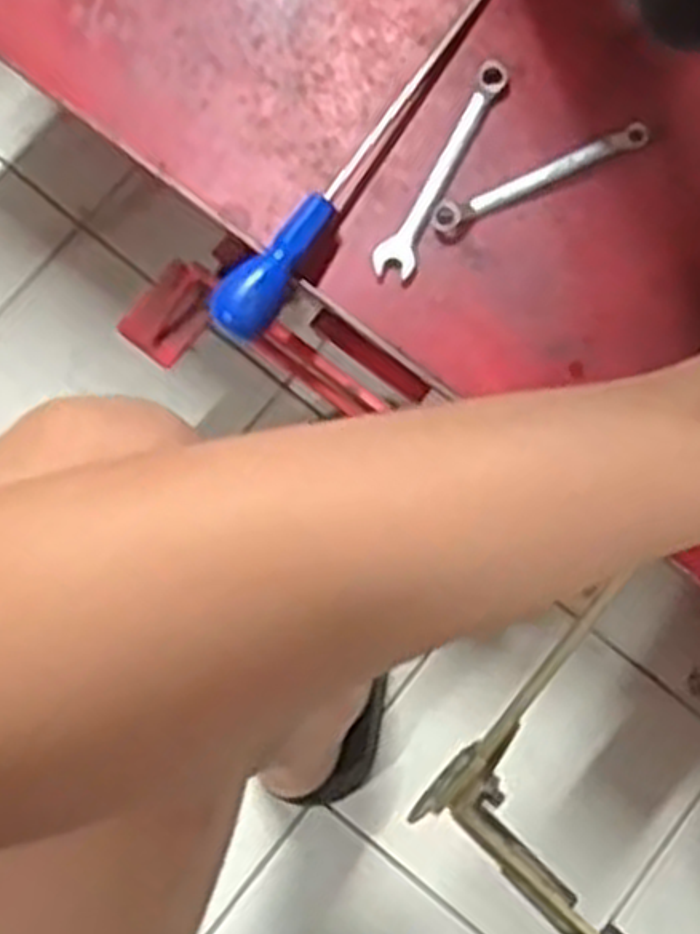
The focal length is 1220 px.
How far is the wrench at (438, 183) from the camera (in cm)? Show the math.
Edges: (492, 59), (380, 280)
Actual span across the view ≈ 14.8 cm
Span in the image = √((492 − 380)² + (280 − 59)²) = 248 px
Depth = focal length × actual span / span in the image = 1220 × 14.8 / 248 = 72.8 cm
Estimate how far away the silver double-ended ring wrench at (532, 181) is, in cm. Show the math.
Edges: (431, 229), (645, 126)
Actual span across the view ≈ 14.2 cm
Span in the image = √((645 − 431)² + (229 − 126)²) = 237 px
Depth = focal length × actual span / span in the image = 1220 × 14.2 / 237 = 73.1 cm
